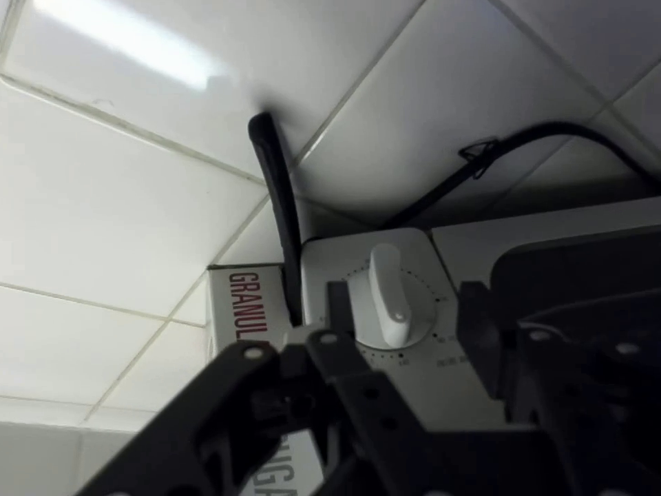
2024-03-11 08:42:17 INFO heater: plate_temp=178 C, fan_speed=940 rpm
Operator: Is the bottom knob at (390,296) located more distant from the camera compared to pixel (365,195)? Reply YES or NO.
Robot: NO
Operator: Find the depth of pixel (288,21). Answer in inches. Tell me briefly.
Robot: The camera's distance to pixel (288,21) comes out to 7.0 inches.
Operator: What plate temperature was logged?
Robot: The logged plate temperature was 178 C.
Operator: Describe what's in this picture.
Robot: A dark gripper reaches toward a white appliance with a control knob, next to a box with red lettering and a black handle, in front of a white tiled wall.
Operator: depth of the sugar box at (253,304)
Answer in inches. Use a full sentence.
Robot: From the viewpoint of this photo, the sugar box at (253,304) is 9.9 inches away.
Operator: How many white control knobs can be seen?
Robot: There is one white control knob.
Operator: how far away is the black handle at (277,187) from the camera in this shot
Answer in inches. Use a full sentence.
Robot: The distance between the lens and the black handle at (277,187) is 8.3 inches.
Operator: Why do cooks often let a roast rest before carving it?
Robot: Resting helps the meat keep more of its juices when it is cut.
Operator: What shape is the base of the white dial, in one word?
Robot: Round
